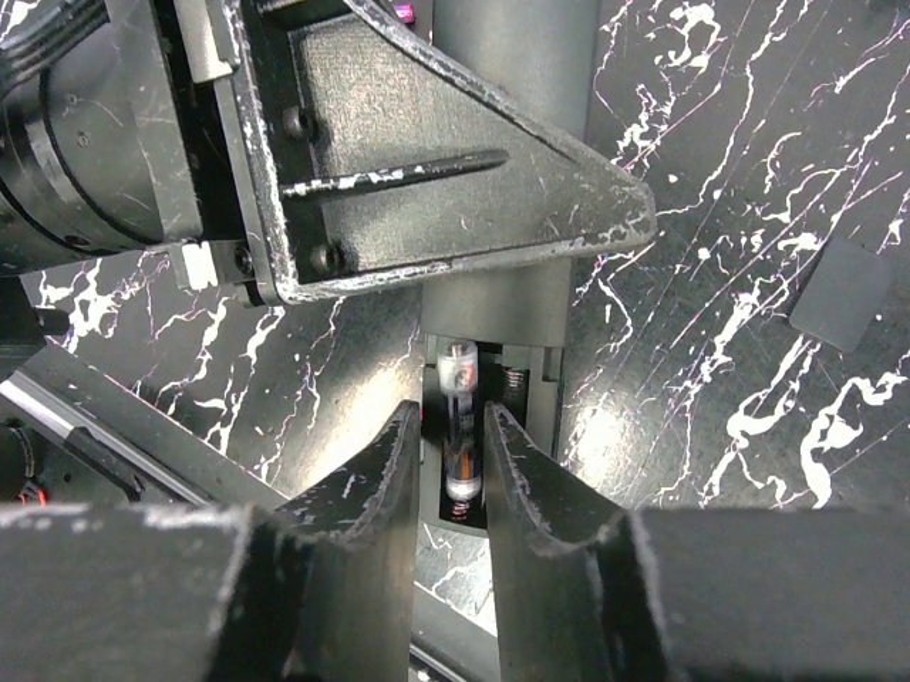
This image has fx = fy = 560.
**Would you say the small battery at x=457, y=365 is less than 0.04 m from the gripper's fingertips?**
yes

